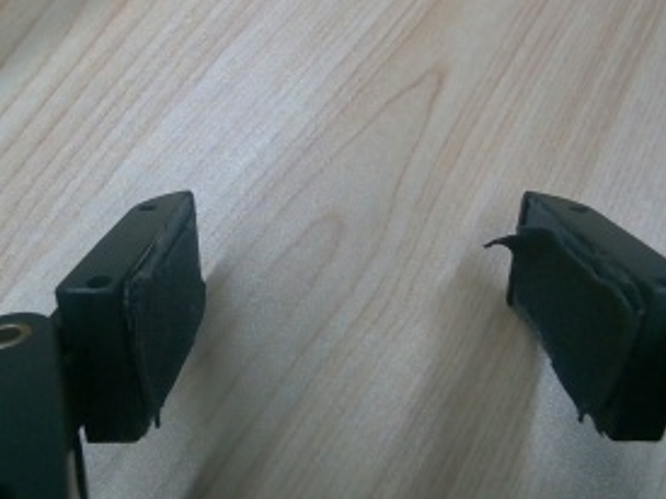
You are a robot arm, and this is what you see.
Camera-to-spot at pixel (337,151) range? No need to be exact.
About 12 cm
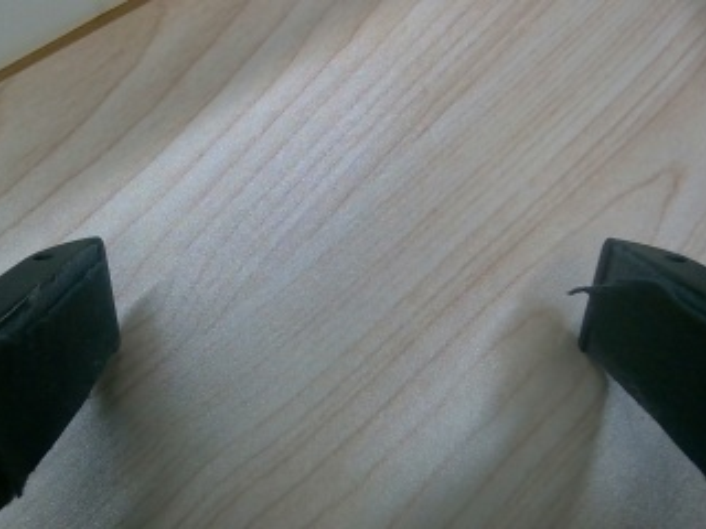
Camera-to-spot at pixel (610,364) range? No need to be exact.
About 9 cm
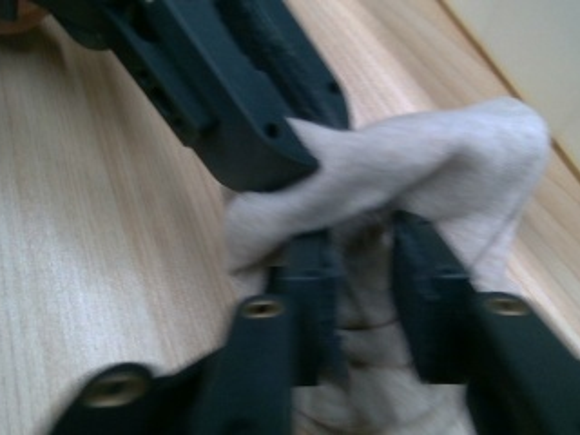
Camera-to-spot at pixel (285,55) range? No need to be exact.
About 8 cm
